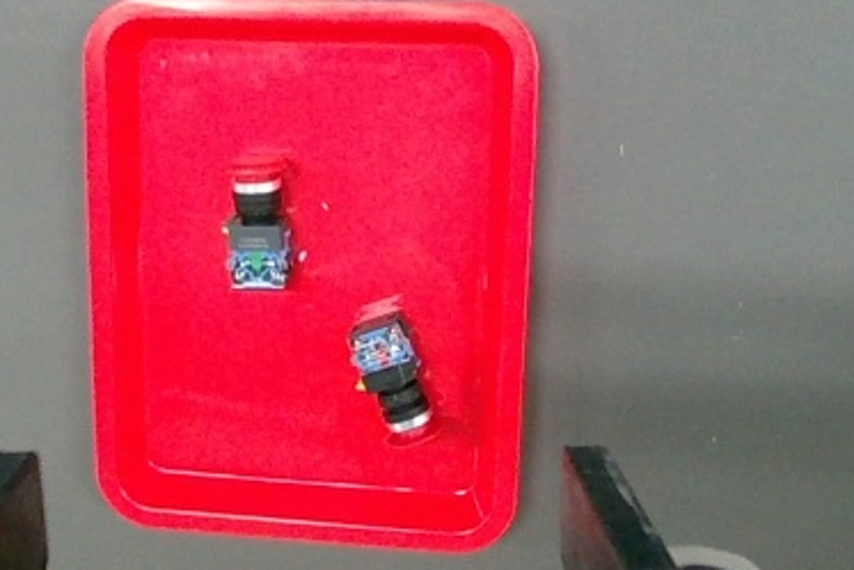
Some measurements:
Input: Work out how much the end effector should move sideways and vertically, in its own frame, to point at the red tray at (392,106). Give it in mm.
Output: 28 millimeters to the right / 69 millimeters up
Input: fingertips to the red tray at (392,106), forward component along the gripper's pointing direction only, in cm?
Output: 38 centimeters
